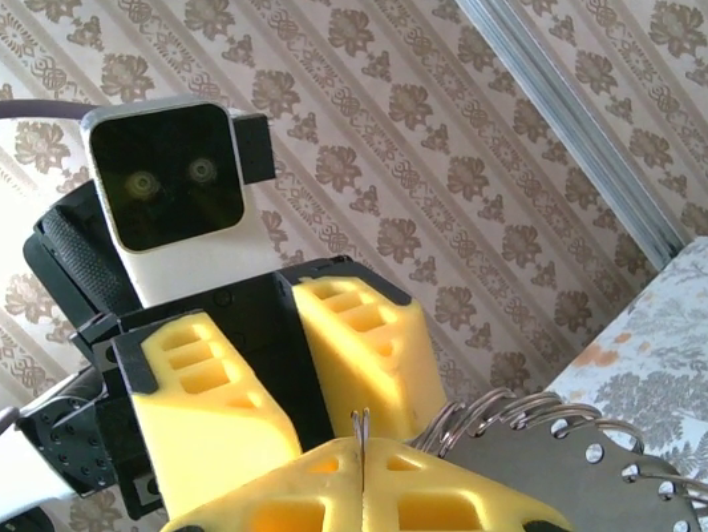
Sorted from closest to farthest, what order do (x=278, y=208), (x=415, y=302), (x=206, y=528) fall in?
(x=206, y=528) < (x=415, y=302) < (x=278, y=208)

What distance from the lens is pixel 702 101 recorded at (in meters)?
0.611

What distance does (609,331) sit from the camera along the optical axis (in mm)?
732

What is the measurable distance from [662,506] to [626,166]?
2.593ft

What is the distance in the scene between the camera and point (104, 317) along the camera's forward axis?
0.235m

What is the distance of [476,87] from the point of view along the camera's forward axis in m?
0.780

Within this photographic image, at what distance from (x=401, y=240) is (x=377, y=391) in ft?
2.146

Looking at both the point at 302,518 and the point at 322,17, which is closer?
the point at 302,518

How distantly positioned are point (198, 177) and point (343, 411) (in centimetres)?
8.7

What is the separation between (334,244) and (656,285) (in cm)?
46.9

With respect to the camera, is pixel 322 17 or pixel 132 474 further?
pixel 322 17

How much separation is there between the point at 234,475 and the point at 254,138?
0.110 metres

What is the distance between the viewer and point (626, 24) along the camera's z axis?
24.46 inches

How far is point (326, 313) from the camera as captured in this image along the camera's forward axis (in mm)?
145

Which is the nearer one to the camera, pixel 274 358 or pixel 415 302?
pixel 415 302

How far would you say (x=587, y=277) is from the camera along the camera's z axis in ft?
2.700

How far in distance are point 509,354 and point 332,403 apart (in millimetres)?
699

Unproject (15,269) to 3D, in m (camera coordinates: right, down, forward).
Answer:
(-0.444, 0.004, 0.674)

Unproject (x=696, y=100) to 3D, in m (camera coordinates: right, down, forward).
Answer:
(0.412, -0.199, 0.616)

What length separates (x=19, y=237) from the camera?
673 millimetres

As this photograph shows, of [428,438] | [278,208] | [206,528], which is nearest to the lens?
[206,528]

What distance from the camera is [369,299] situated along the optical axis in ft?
0.486

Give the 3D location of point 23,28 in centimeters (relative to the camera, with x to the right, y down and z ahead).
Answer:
(-42.7, -30.6, 66.4)
